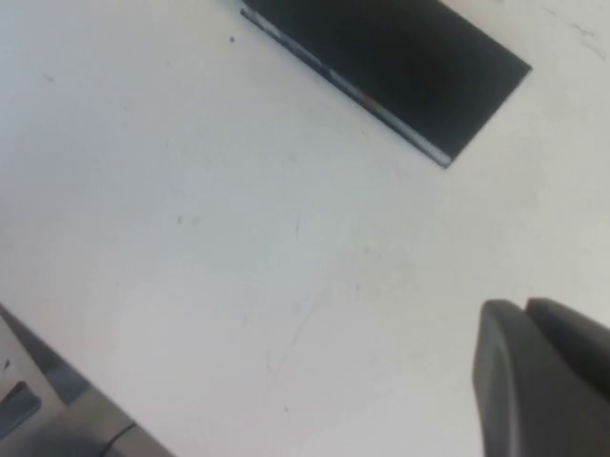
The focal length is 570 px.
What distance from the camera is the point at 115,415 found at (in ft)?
1.240

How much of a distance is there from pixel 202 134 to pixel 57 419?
21.2 cm

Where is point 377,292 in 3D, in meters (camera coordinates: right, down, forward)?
(0.051, 0.036, 0.358)

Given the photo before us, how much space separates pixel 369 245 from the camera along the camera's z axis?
0.360m

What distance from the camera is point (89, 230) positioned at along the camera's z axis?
38.7 centimetres

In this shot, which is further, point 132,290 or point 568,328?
point 132,290

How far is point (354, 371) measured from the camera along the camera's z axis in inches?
14.03

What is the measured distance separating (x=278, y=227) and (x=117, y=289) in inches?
4.54

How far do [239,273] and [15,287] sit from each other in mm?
155

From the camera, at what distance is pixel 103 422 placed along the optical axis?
37.9cm

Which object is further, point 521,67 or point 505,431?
point 521,67

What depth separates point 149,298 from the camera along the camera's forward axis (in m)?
0.378

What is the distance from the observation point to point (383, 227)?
360 millimetres

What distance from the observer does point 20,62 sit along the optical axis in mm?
402

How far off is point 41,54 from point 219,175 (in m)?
0.154

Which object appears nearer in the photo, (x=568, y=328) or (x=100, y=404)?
(x=568, y=328)

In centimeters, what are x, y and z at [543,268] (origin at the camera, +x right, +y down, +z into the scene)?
(14.8, 2.0, 34.6)
